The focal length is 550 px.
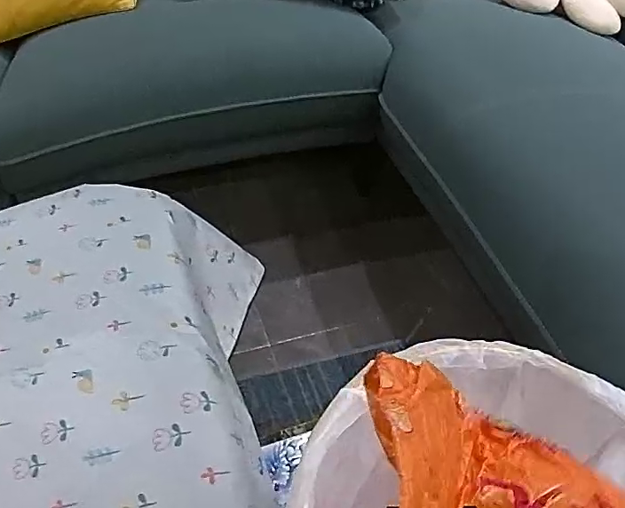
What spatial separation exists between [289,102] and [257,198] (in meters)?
0.313

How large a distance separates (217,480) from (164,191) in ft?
3.173

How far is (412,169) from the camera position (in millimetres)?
859

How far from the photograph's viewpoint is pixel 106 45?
85.8 cm

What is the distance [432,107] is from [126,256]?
0.550 m

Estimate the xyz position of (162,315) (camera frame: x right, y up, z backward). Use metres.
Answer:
(-0.106, -0.039, -0.376)

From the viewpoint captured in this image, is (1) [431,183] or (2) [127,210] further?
(1) [431,183]

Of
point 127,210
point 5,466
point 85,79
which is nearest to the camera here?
point 5,466

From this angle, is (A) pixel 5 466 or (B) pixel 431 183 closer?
(A) pixel 5 466

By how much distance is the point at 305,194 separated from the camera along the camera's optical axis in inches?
47.51

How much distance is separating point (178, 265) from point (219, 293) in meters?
0.132

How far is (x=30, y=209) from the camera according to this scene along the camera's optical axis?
47.0cm

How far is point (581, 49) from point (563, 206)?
0.577 metres

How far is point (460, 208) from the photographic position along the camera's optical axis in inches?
28.46

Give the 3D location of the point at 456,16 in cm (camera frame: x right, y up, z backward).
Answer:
(26.1, 49.5, -101.8)

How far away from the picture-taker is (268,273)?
3.392ft

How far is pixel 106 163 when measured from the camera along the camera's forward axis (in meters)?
0.870

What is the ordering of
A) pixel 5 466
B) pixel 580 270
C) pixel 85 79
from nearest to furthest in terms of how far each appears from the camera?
1. pixel 5 466
2. pixel 580 270
3. pixel 85 79

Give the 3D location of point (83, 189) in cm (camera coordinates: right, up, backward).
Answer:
(-22.0, 7.0, -49.2)

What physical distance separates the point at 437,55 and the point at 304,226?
17.21 inches

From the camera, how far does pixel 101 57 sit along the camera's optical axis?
0.837 m

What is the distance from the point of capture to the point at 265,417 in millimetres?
802

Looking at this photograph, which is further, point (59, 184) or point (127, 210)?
point (59, 184)
